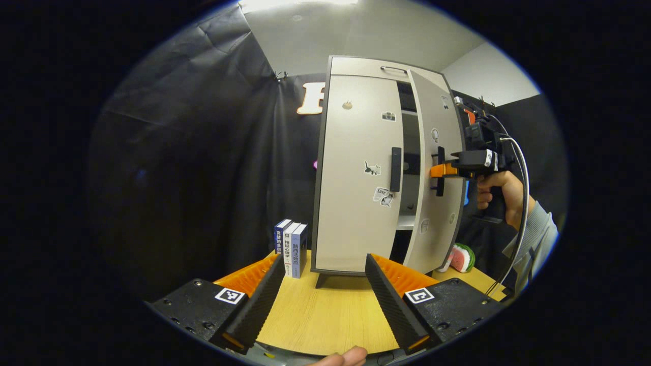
1. Which is the closer of the two, the spot at [283, 99] or the spot at [236, 134]?
spot at [236, 134]
2. closer to camera: the spot at [217, 148] or the spot at [422, 292]?
spot at [422, 292]
3. Checking: how far is the spot at [289, 132] from my camera right now in inches? Number only.
37
4. Range to the spot at [331, 296] in inches? Number only.
19
